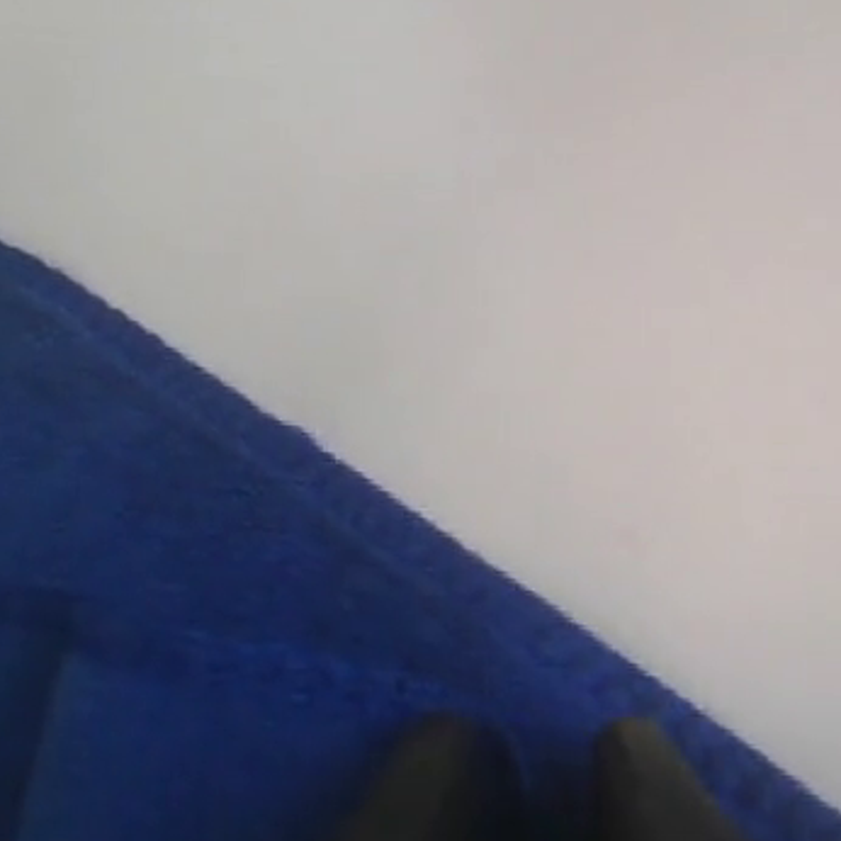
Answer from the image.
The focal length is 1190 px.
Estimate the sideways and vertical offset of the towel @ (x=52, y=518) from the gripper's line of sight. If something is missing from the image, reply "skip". Jog 65mm left and 11mm up.
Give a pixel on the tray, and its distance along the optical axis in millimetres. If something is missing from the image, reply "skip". skip
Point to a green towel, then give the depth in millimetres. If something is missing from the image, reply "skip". skip
